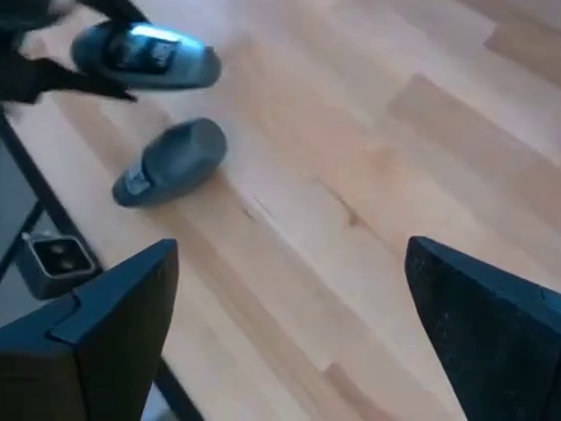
The gripper should point straight at the held bottle @ (144, 56). How far must it move in each in-plane direction?
(A) 8 cm to the right, then 4 cm down (B) 8 cm to the left, then 4 cm up (C) 8 cm to the right, then 4 cm up (D) 8 cm to the left, then 4 cm down
(B) 8 cm to the left, then 4 cm up
Measured only along the gripper's pointing direction, how far away from the fingertips is the planks @ (284, 174)?
(A) 8 cm (B) 17 cm
(B) 17 cm
How far does the hand have to reach forward to get level with the held bottle @ (144, 56)?
(A) 72 cm (B) 35 cm (C) 17 cm
(C) 17 cm
